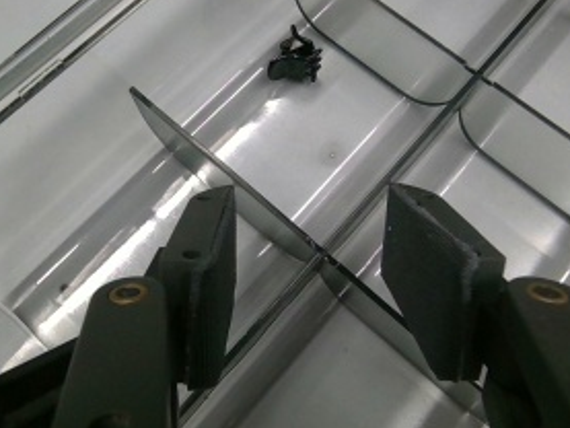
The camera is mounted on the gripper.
I want to know how far the surface at x=7, y=40 is from the camera. I need it in mm. A rough figure will do. Digits only.
139
Verify: the surface at x=363, y=260 has smaller depth from the camera than the surface at x=3, y=25.
Yes.
How far is the surface at x=33, y=192 from where the picture was taken? I need it in mm. A rough figure will do. Digits only.
123
